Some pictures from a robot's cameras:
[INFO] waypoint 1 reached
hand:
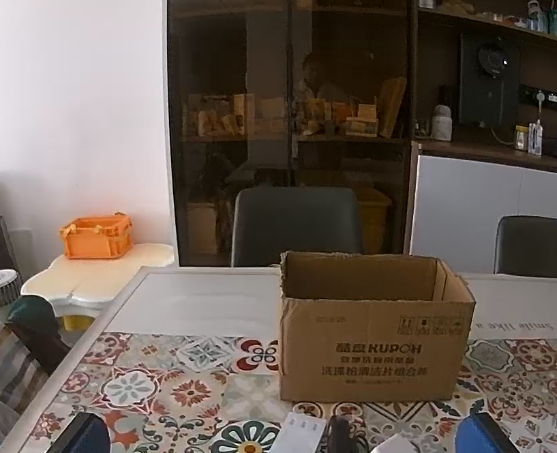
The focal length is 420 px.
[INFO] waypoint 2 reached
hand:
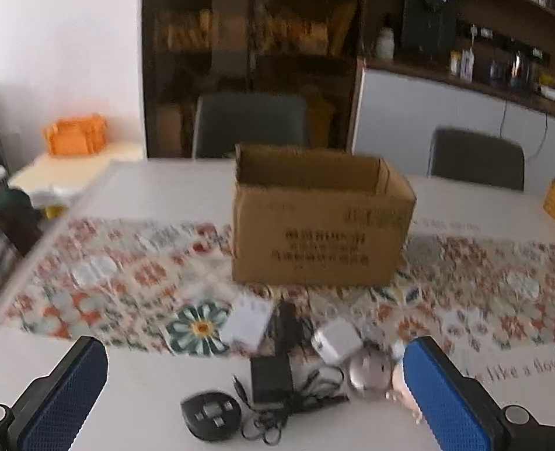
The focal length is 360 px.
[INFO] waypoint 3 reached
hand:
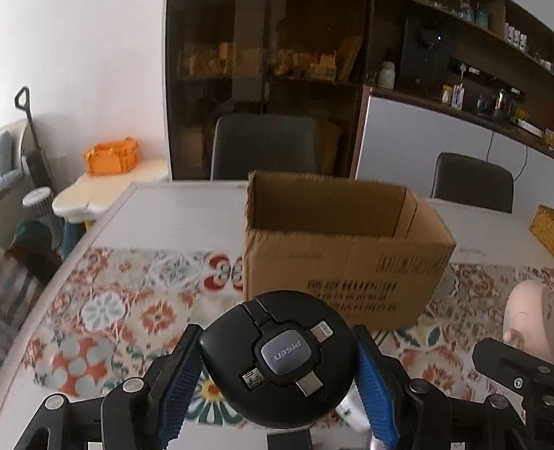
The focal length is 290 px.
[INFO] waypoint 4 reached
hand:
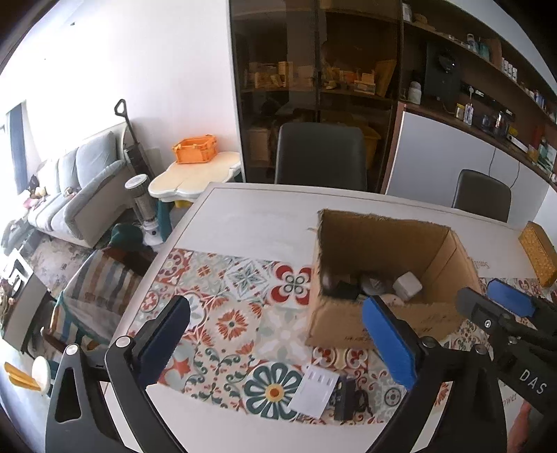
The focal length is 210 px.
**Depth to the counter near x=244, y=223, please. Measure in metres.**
0.52 meters

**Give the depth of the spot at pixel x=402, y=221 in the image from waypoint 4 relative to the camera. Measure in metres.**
0.28 meters

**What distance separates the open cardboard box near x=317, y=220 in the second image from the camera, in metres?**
0.44 meters

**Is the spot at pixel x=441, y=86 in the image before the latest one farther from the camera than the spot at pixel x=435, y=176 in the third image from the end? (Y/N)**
Y

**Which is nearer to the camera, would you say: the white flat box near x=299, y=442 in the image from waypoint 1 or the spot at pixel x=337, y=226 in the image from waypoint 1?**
the white flat box near x=299, y=442 in the image from waypoint 1

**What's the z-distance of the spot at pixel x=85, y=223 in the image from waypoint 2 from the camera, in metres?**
0.60 meters

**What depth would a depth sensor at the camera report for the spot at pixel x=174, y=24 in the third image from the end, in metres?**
1.20 meters

